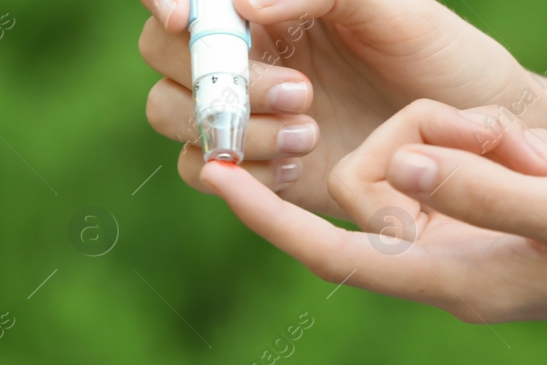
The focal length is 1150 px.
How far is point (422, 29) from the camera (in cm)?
40.7
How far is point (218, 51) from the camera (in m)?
0.355
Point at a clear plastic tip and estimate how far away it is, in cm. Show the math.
Position in the image: (222, 115)
Edge pixels: (208, 38), (225, 161)
Apparent size = √((225 − 208)² + (161 − 38)²) = 124 px
True size ≈ 3.8 cm
Distance = focal length × true size / apparent size = 1150 × 3.8 / 124 = 35.2 cm
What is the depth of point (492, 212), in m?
0.294
